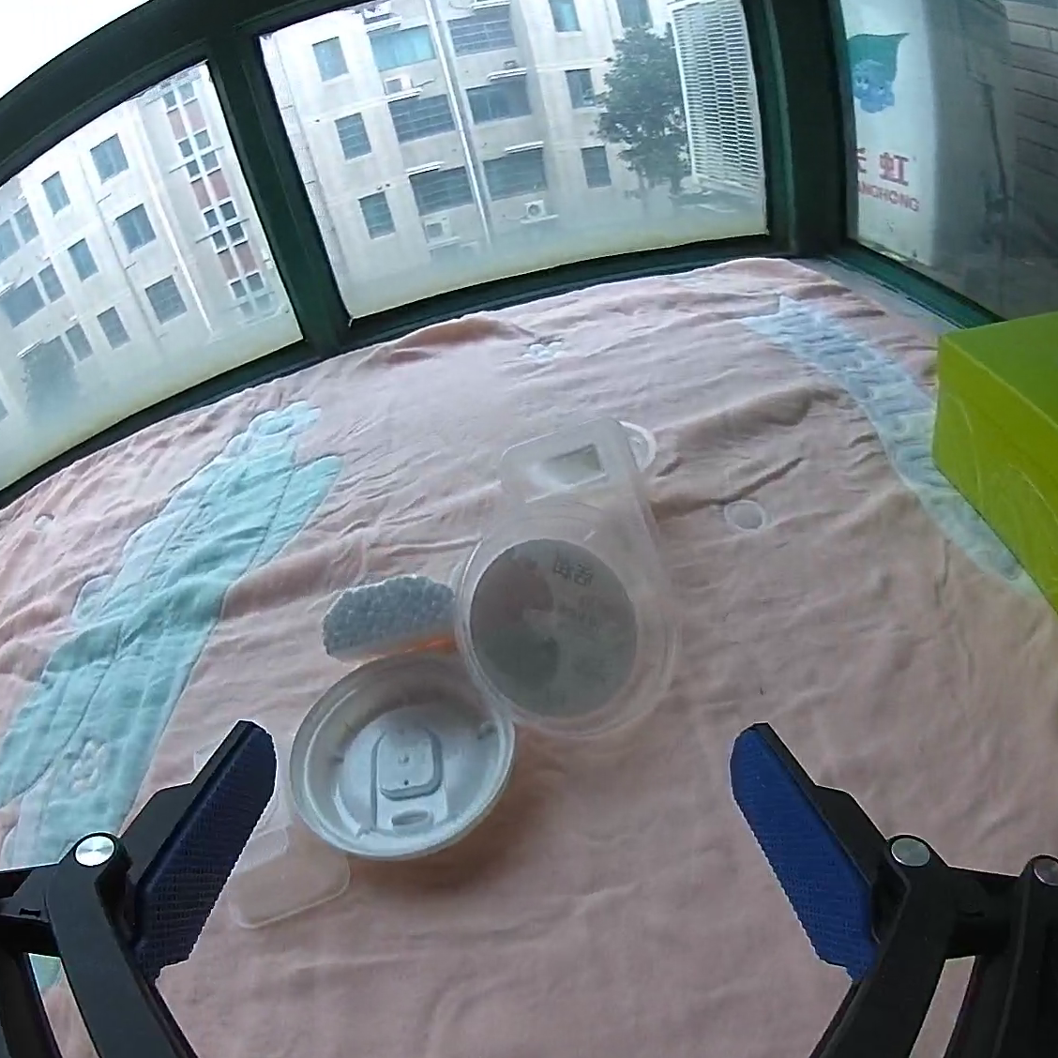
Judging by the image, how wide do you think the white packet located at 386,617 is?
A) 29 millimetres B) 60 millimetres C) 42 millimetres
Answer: A
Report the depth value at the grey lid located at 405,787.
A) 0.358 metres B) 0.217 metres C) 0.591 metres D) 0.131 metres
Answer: B
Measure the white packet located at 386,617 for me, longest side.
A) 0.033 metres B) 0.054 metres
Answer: B
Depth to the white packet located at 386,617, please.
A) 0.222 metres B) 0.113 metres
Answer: A
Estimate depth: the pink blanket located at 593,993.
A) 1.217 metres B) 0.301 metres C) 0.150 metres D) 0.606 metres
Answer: C
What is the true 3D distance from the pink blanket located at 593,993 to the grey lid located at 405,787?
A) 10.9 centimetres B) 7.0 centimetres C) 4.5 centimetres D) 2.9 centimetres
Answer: A
